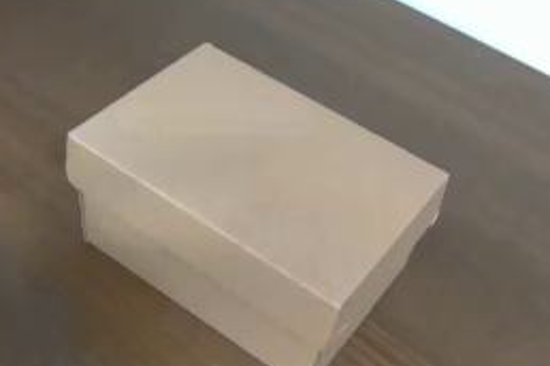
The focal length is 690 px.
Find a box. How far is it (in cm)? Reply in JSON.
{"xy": [263, 209], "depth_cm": 39.9}
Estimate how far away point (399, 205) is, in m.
0.42
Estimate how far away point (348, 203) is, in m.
0.41
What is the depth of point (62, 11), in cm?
67.2
